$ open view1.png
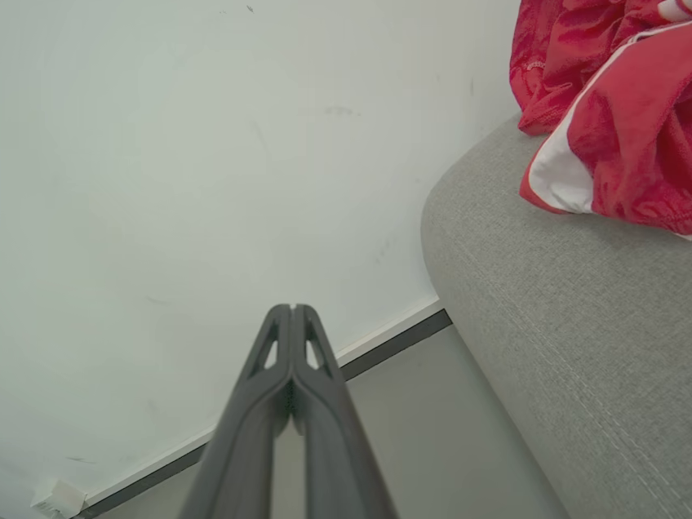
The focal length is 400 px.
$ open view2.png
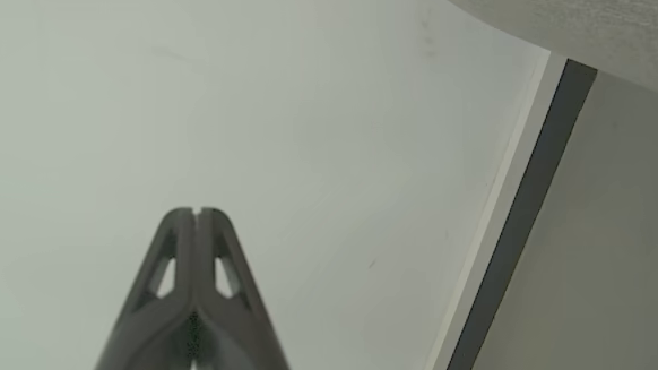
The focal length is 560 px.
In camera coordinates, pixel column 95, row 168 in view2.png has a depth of 57.7 centimeters.
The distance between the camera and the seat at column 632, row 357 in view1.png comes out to 21.3 centimeters.
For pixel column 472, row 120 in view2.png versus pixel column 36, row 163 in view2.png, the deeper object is pixel column 472, row 120 in view2.png.
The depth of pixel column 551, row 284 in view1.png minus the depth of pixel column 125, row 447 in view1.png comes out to -53.1 centimeters.
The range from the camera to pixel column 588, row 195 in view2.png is 70.0 centimeters.
